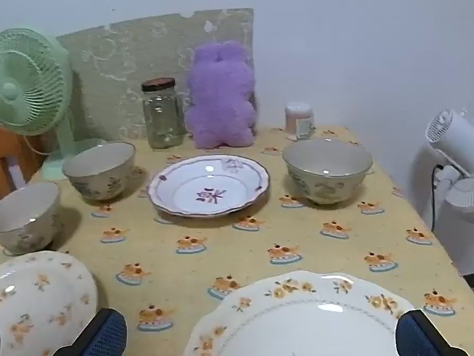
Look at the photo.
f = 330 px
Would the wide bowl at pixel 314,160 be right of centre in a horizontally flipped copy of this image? no
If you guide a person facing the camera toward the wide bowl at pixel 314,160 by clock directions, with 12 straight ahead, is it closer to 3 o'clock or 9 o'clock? 9 o'clock
